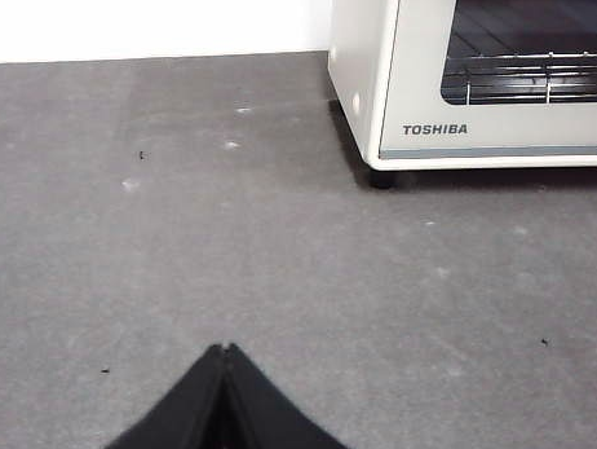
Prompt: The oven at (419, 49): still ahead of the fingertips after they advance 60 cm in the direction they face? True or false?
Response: False.

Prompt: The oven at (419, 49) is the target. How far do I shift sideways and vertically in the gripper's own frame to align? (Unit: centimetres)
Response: 11.6 cm to the right, 5.7 cm up.

